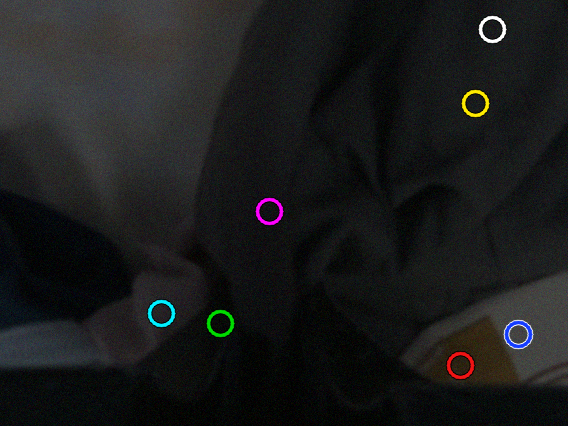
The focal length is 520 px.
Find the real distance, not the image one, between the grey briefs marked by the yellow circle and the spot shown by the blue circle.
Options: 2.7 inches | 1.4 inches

2.7 inches

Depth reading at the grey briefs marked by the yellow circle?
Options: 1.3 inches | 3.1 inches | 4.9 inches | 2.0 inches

4.9 inches

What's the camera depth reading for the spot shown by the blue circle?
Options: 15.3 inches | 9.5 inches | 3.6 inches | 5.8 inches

5.8 inches

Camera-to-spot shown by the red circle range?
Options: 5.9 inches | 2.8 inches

5.9 inches

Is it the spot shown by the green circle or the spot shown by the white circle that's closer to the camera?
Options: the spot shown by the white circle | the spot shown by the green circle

the spot shown by the green circle

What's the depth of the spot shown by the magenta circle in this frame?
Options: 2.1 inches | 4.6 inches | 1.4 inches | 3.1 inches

4.6 inches

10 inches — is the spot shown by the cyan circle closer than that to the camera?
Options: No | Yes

Yes

